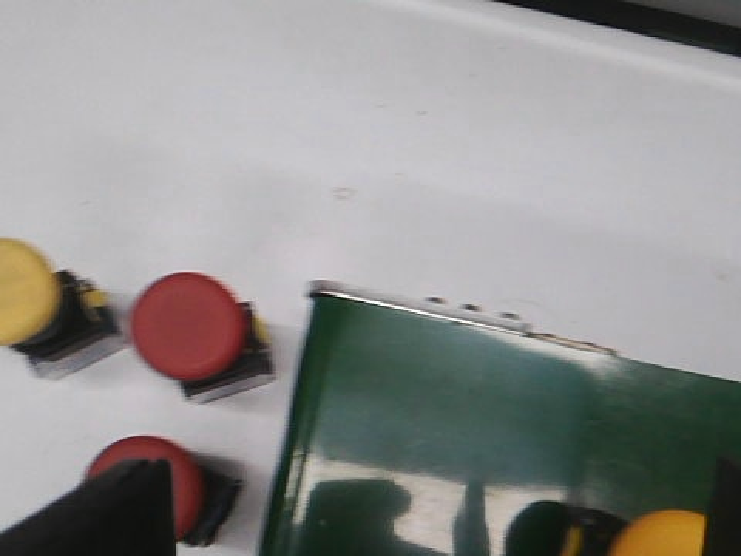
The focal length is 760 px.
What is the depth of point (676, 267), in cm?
36.0
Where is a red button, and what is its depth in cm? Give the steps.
Position in the image: (189, 320)
Opposite edges: (149, 287), (227, 366)
Size in the image = sqrt((227 - 149)^2 + (366 - 287)^2) = 111 px
Physical size ≈ 4.0 cm
Depth = focal length * physical size / size in the image = 760 * 4.0 / 111 = 27.4 cm
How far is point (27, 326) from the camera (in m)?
0.260
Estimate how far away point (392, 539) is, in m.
0.257
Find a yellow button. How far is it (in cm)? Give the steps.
Position in the image: (3, 284)
Opposite edges: (6, 240), (6, 345)
Size in the image = 345 - 240 = 105 px
Physical size ≈ 3.6 cm
Depth = focal length * physical size / size in the image = 760 * 3.6 / 105 = 26.1 cm
